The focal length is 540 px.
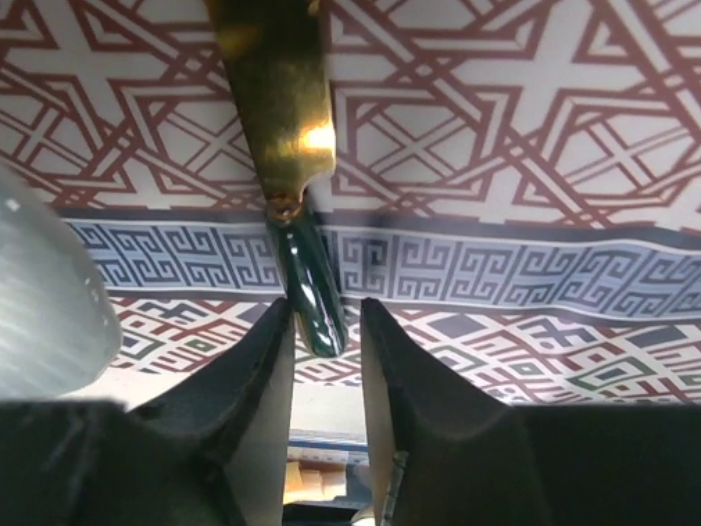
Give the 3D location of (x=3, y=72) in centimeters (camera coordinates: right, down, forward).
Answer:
(-6.1, -3.3, 9.1)

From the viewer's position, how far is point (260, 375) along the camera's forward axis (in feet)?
0.299

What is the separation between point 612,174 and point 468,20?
0.154ft

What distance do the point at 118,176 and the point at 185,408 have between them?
0.062m

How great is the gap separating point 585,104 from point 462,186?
0.029 metres

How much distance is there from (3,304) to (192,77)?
0.168ft

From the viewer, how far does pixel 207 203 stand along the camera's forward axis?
0.122 meters

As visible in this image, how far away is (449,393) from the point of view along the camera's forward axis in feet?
0.273

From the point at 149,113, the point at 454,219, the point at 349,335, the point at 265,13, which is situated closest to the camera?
the point at 265,13

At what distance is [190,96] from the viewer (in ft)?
0.307

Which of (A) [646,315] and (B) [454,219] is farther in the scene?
(A) [646,315]

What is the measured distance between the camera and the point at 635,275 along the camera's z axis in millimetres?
137

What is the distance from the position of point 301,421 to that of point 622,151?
249 mm

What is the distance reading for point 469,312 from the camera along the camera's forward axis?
0.541 ft

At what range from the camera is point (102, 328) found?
0.286ft

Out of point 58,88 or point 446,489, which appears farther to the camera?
point 58,88

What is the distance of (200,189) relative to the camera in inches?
4.62

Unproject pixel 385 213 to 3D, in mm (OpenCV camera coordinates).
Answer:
(8, -11, 122)

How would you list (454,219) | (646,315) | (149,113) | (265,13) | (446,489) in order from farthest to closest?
1. (646,315)
2. (454,219)
3. (149,113)
4. (265,13)
5. (446,489)

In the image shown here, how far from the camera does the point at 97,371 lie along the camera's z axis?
0.107m

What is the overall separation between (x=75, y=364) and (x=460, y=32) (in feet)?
0.304

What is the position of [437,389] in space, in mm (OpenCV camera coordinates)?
(14, 20, 86)

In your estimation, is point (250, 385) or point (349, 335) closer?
point (250, 385)
